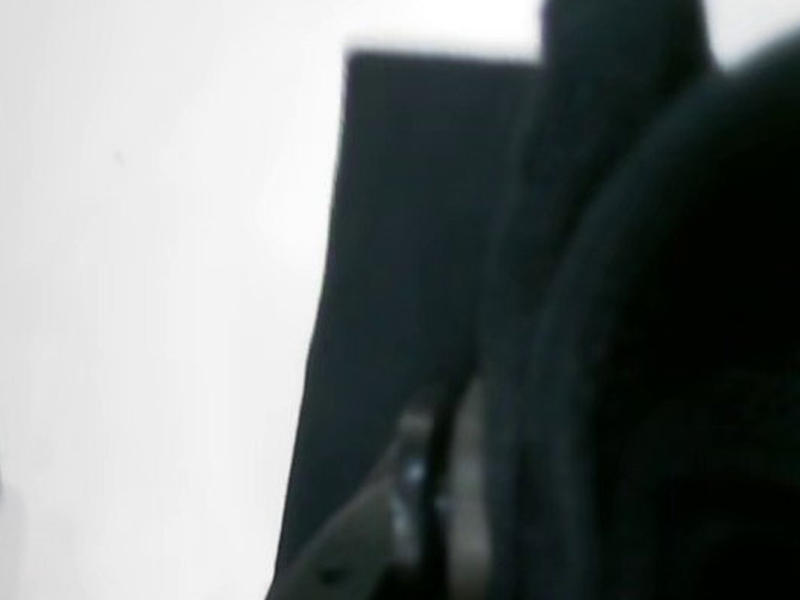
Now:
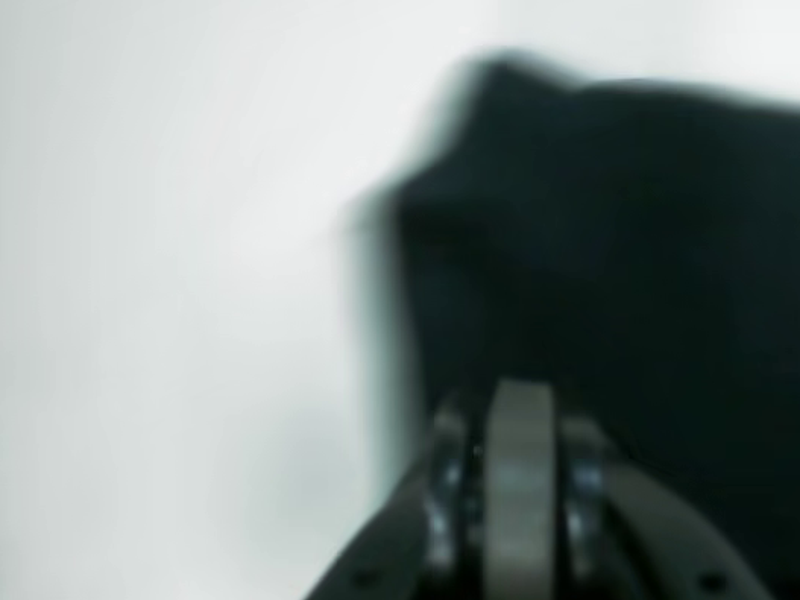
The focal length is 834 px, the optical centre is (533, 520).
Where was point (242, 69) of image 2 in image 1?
[27, 18]
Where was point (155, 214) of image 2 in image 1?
out of view
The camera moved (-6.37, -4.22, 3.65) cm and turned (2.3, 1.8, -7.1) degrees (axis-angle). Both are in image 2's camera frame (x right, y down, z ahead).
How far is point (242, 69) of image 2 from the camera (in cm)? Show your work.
Same point in image 1: (27, 18)
Lens distortion: small
Corrected for the turn = (27, 18) rotated by (-2.3, -1.8, 7.1) degrees = (68, -5)
Disparity in x = 68 - 242 = -174 px
Pixels from centre = 68 - 533 = -465 px
Depth = (focal length * move right - pixels from centre * move ahead) / disparity = (834 * (-6.37) - (-465) * 3.65) / (-174) = (-5312.58 - (-1697.25)) / (-174) = -3615.33 / (-174) = 20.8 cm
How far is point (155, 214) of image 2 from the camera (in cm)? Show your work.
Same point in image 1: out of view, so can't triangulate
Estimated depth: about 21.6 cm
